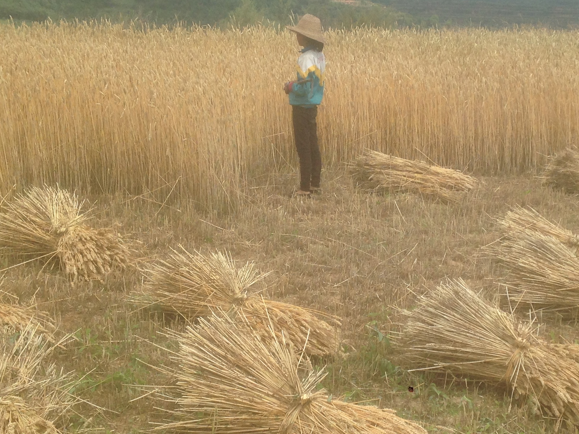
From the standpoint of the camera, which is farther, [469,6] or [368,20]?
[469,6]

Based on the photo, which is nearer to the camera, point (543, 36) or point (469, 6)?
point (543, 36)

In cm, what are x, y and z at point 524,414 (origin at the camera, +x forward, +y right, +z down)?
(333, 103, 87)

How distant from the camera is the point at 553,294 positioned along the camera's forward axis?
448 cm

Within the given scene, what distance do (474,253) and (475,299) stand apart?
6.34 feet

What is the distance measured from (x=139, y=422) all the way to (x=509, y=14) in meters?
29.9

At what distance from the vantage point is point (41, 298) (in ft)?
16.1

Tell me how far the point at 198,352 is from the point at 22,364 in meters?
0.67

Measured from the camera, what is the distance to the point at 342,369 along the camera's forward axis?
3823mm

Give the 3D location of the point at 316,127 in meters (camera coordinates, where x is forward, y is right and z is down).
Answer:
(7.60, 0.27, -0.86)

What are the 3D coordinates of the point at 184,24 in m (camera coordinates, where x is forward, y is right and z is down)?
(16.69, -2.11, -3.94)

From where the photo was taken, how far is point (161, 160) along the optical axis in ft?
22.2

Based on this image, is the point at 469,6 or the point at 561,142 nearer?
the point at 561,142

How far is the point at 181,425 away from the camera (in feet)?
10.4

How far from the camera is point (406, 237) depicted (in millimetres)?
6002

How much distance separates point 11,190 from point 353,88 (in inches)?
139

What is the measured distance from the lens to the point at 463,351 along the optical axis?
3.55 meters

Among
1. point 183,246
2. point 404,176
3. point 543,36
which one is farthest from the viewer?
point 543,36

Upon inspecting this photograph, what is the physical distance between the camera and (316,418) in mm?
2940

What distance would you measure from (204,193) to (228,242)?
903 mm

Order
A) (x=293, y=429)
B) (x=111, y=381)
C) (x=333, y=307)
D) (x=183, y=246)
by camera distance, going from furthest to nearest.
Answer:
1. (x=183, y=246)
2. (x=333, y=307)
3. (x=111, y=381)
4. (x=293, y=429)

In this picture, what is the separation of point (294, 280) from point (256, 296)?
980 millimetres

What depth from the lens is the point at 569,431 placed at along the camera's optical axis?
3197 millimetres
